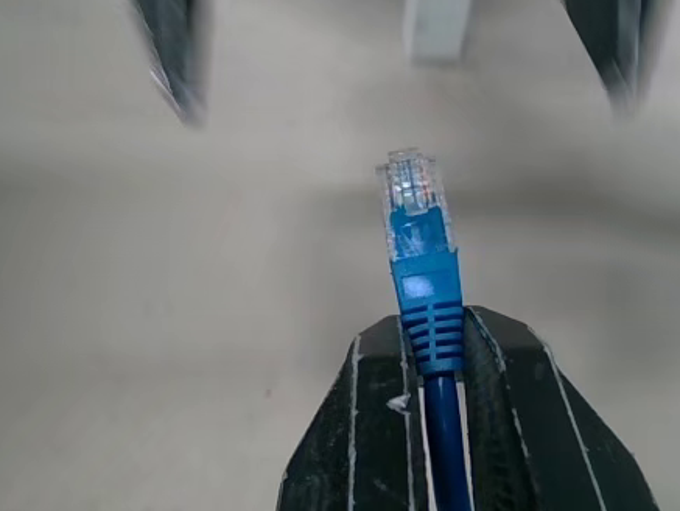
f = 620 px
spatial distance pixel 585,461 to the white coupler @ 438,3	17 cm
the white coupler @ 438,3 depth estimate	19 cm
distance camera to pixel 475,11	22 cm
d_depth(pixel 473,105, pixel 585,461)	14 cm
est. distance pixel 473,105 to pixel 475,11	5 cm
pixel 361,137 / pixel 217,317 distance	7 cm
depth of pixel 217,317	16 cm
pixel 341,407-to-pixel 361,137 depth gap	12 cm
